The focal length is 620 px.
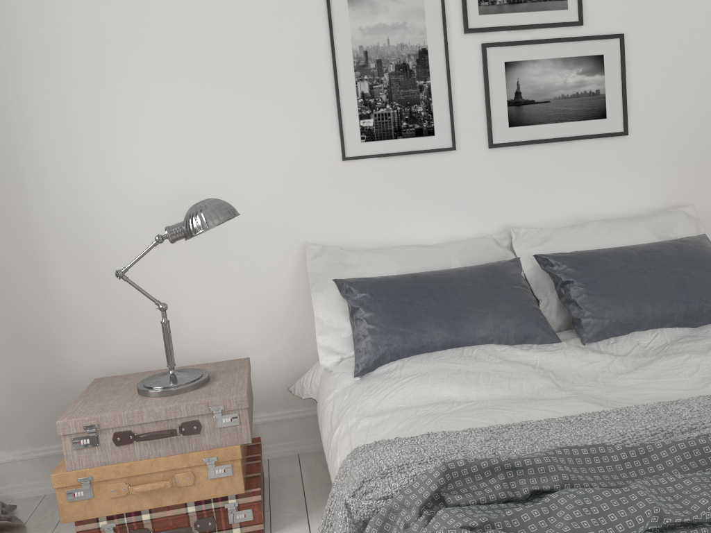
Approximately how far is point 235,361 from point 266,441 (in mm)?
533

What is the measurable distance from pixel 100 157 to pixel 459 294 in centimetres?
166

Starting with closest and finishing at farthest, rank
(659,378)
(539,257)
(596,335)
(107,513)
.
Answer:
(659,378) → (107,513) → (596,335) → (539,257)

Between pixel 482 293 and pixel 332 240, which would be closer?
pixel 482 293

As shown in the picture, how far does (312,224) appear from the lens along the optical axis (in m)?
2.87

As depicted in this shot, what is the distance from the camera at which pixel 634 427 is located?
5.01 ft

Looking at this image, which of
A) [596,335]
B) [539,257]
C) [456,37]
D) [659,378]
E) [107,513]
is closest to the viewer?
[659,378]

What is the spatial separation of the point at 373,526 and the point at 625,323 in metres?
1.53

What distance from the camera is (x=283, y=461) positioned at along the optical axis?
2888mm

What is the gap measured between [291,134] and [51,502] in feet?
6.39

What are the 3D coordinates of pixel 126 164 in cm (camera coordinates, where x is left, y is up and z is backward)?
(101, 45, -272)

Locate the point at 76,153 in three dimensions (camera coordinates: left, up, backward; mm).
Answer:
(1212, 494, -2677)

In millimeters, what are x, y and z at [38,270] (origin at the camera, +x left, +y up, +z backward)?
(1395, -17, -2709)

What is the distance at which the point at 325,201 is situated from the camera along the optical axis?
9.41ft

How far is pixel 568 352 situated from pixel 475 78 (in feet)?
4.57

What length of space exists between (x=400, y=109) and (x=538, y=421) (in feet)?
5.53

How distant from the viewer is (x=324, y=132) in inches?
111

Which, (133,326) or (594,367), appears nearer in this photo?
(594,367)

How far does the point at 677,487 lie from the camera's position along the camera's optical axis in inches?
49.4

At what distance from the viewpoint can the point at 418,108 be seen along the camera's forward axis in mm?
2876

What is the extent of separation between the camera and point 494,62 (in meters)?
2.91

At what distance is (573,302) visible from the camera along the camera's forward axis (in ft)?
8.18
